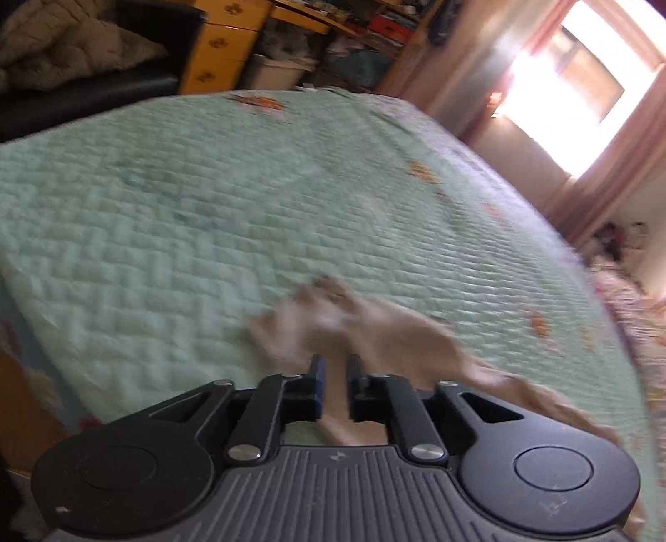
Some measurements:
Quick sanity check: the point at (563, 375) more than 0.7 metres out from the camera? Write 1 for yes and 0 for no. 0
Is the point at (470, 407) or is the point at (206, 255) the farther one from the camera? The point at (206, 255)
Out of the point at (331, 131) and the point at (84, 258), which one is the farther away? The point at (331, 131)
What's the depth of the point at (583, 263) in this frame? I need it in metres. Roughly 1.965 metres
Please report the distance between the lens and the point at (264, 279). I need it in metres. Roughly 0.222 metres
